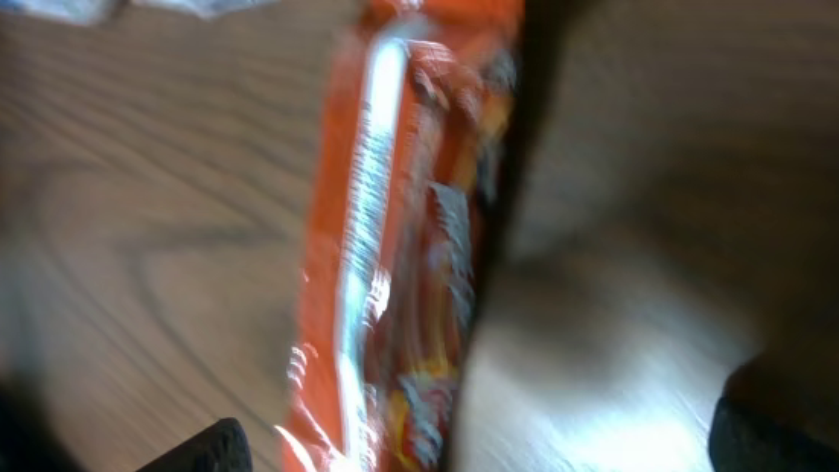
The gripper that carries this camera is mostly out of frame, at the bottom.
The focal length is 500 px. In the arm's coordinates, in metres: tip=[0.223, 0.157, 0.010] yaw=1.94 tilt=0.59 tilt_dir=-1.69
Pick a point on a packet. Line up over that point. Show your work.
Packet: at (424, 76)
Where the gripper would land: (526, 406)
Offset right in the picture ≈ -0.011 m
Offset up in the picture ≈ 0.071 m
Picture right, in the arm's axes = (cos(yaw), sin(yaw)) = (cos(1.94), sin(1.94)) = (-0.361, 0.933)
Picture up, in the arm's axes = (-sin(yaw), cos(yaw)) = (-0.933, -0.361)
Move = offset right · picture right + offset up · picture up = -0.011 · (-0.361, 0.933) + 0.071 · (-0.933, -0.361) = (-0.062, -0.036) m
New position = tip + move = (0.223, 0.157) + (-0.062, -0.036) = (0.161, 0.121) m
Distance to move = √((-0.062)² + (-0.036)²) = 0.072 m
Lined up before the move (within 0.02 m)? 0.072 ≥ 0.02, so no
